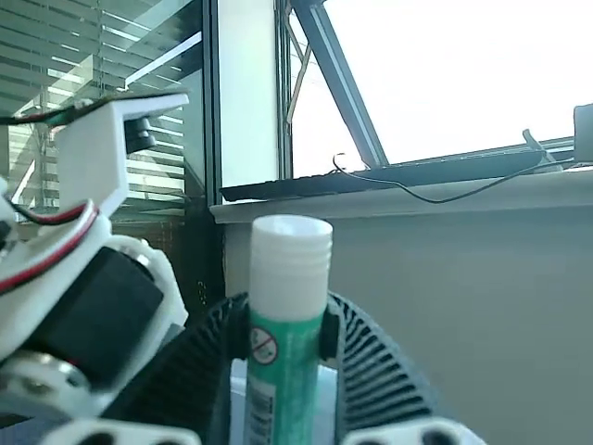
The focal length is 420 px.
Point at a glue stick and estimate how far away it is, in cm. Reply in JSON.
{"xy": [291, 246], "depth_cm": 10.3}
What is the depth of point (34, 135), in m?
0.55
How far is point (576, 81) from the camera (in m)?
0.69
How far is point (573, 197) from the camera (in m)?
0.34
